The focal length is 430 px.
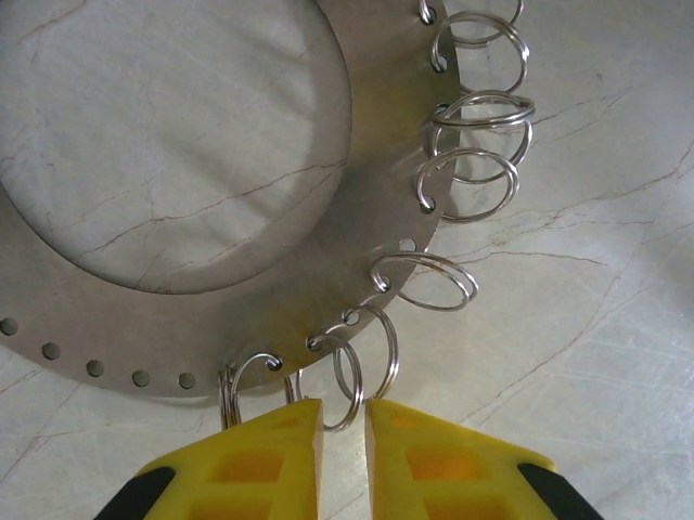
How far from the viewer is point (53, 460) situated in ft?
0.361

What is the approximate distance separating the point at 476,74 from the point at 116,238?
0.098 meters

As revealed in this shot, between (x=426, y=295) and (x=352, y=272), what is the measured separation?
2.1cm

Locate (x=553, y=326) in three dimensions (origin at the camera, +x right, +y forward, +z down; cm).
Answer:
(5.7, 11.4, 1.8)

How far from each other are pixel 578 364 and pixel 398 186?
0.070 m

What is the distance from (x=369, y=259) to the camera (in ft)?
0.352

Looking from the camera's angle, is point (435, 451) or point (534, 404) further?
point (534, 404)

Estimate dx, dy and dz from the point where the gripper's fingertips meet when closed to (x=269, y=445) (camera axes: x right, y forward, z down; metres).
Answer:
(-0.013, -0.022, -0.004)

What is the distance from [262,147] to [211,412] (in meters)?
0.069

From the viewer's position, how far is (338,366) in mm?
111

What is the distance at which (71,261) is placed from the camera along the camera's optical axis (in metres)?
0.104

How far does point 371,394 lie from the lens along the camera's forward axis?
0.113 m

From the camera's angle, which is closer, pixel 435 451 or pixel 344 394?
pixel 435 451

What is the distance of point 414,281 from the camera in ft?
0.363

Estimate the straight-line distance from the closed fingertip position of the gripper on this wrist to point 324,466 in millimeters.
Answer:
30

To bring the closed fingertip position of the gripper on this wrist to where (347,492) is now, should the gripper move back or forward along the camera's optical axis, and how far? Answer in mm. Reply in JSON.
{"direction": "forward", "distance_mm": 23}

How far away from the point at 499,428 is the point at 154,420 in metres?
0.093

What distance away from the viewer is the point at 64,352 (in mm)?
105

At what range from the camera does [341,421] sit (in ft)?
0.368

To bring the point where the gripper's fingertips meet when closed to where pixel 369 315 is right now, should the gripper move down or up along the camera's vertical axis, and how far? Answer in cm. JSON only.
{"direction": "up", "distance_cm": 2.1}

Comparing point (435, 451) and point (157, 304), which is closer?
point (435, 451)

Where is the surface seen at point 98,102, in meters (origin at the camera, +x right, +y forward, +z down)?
(-0.058, 0.101, -0.038)

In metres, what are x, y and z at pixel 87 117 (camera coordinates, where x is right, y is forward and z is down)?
(-0.061, 0.101, -0.035)

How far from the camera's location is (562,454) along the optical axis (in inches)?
4.66

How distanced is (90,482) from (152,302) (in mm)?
52
